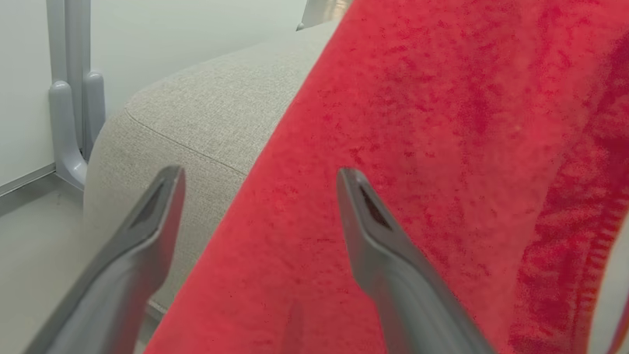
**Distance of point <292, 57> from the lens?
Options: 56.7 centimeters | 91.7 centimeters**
56.7 centimeters

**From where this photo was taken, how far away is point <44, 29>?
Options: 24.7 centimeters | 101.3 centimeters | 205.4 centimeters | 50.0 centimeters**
50.0 centimeters

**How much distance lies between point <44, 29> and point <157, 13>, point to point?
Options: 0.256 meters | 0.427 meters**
0.256 meters

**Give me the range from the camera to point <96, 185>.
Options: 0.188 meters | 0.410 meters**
0.410 meters

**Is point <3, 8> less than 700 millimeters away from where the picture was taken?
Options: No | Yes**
Yes

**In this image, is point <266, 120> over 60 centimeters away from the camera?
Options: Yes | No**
No

